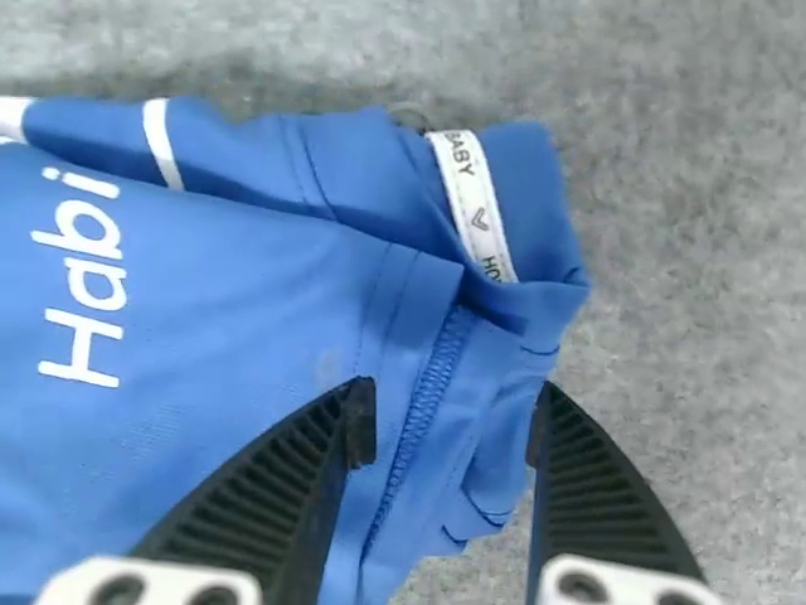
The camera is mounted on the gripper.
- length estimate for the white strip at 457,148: 3.7 cm
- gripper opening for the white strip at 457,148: 1.1 cm
